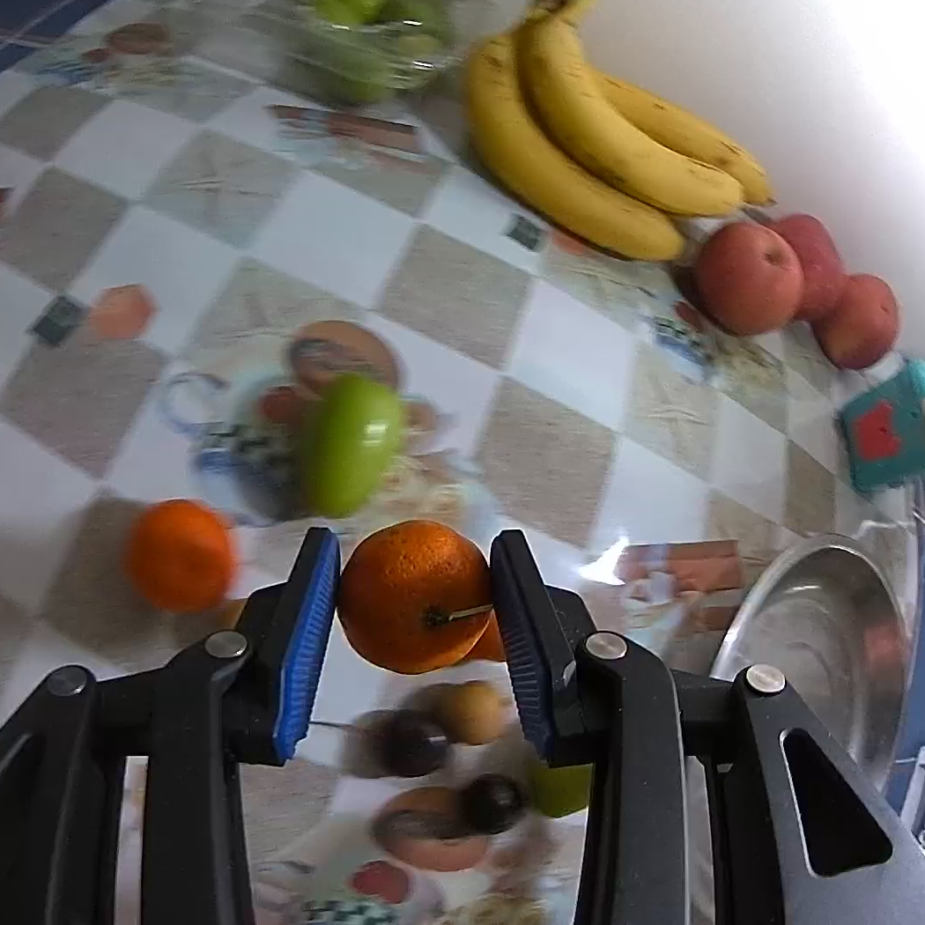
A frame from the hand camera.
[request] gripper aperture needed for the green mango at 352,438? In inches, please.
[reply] 1.2 in
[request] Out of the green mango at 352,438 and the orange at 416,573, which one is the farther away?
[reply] the green mango
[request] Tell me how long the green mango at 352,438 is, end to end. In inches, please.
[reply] 2.0 in
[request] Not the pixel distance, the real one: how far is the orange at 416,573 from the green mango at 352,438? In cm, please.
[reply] 8.7 cm
